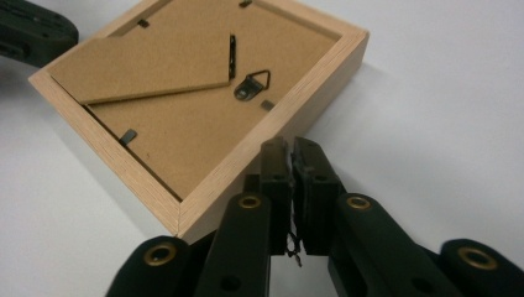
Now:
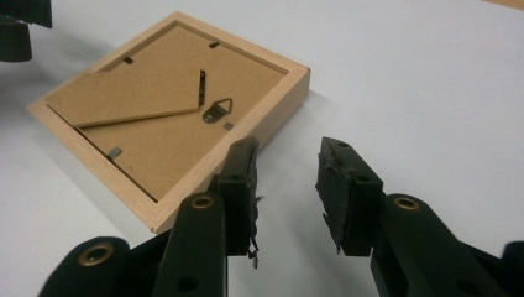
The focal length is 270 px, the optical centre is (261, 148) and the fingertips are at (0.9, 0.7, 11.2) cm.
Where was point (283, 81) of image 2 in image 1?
[335, 48]
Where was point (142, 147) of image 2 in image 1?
[162, 130]
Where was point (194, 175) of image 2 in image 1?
[227, 167]
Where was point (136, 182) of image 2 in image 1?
[155, 174]
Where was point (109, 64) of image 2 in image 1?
[121, 28]
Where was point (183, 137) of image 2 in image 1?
[211, 119]
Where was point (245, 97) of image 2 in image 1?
[286, 68]
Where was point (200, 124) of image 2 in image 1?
[232, 102]
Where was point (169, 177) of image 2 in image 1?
[195, 169]
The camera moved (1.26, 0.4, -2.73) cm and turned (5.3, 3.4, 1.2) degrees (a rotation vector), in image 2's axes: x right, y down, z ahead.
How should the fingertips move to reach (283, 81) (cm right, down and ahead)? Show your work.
Match in image 1: (335, 48)
Lens distortion: small
With the camera's turn undone = (335, 48) rotated by (-5.3, -3.4, -1.2) degrees = (314, 75)
Parallax in x = 314 − 283 = 31 px
Pixels from centre = 314 − 261 = 53 px
Depth = (focal length × move right − pixels from centre × move ahead) / parallax = (270 × 1.26 − 53 × (-2.73)) / 31 = (340.2 − (-144.69)) / 31 = 484.89 / 31 = 15.6 cm
Right of the camera = (x − centre x) × depth / focal length = (283 − 261) × 15.6 / 270 = 1.3 cm
Down from the camera = (y − centre y) × depth / focal length = (81 − 148) × 15.6 / 270 = -3.9 cm
Offset = (right, down, depth) − fingertips = (1.3, -3.9, 15.6) − (0.9, 0.7, 11.2) = (0.4, -4.6, 4.4) cm
Between the fingers? no
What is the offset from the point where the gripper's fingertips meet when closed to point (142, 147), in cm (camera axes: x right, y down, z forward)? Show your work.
Match in image 1: (162, 130)
Lens distortion: small
With the camera's turn undone = (162, 130) rotated by (-5.3, -3.4, -1.2) degrees = (143, 157)
Parallax in y = 157 − 147 = 10 px
Pixels from centre = 157 − 148 = 9 px
Depth = (focal length × move down − pixels from centre × move ahead) / parallax = (270 × 0.4 − 9 × (-2.73)) / 10 = (108 − (-24.57)) / 10 = 132.57 / 10 = 13.3 cm
Right of the camera = (x − centre x) × depth / focal length = (142 − 261) × 13.3 / 270 = -5.9 cm
Down from the camera = (y − centre y) × depth / focal length = (147 − 148) × 13.3 / 270 = 0.0 cm
Offset = (right, down, depth) − fingertips = (-5.9, 0.0, 13.3) − (0.9, 0.7, 11.2) = (-6.8, -0.7, 2.1) cm
Between the fingers? no
